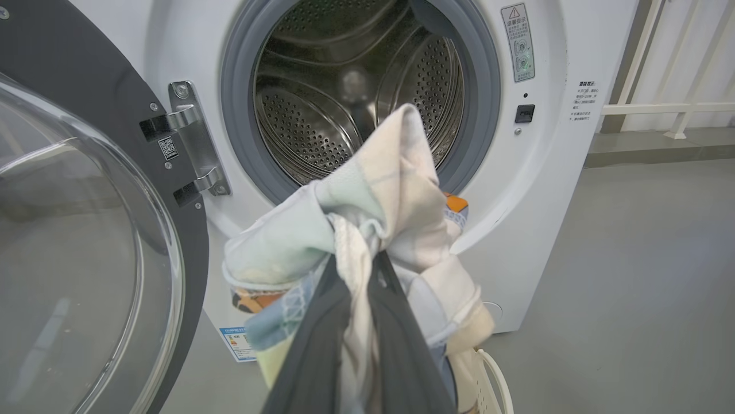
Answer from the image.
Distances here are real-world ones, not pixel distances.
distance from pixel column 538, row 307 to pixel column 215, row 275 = 25.7 inches
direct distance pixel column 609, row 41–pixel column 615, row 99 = 52.5 inches
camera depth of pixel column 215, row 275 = 16.0 inches
